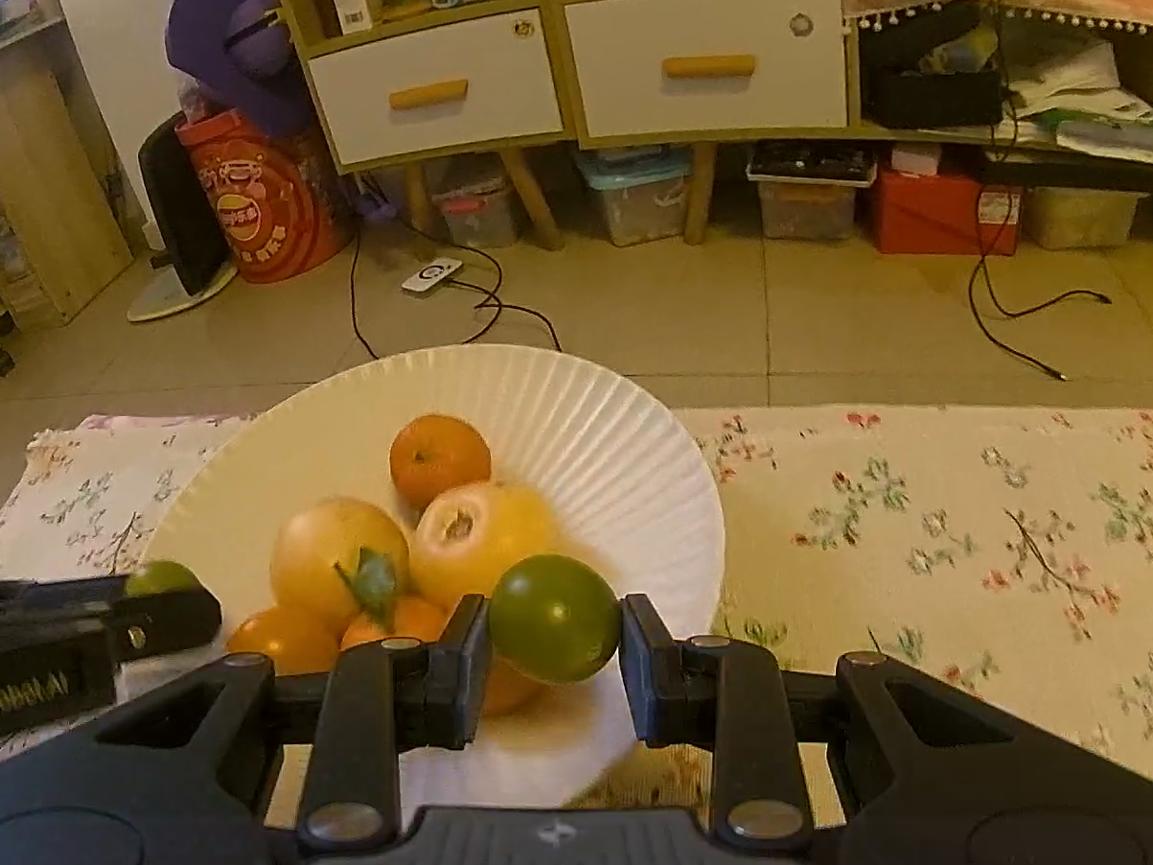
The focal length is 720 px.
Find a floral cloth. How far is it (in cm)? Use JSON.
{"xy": [1121, 576], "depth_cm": 19.3}
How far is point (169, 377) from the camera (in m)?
1.088
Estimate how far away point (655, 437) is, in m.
0.245
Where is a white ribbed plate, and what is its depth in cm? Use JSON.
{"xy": [620, 473], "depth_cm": 24.6}
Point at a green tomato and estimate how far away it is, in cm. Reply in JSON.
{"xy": [551, 616], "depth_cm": 13.0}
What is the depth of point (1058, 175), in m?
0.770
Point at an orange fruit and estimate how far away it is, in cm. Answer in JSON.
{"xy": [434, 455], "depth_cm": 25.2}
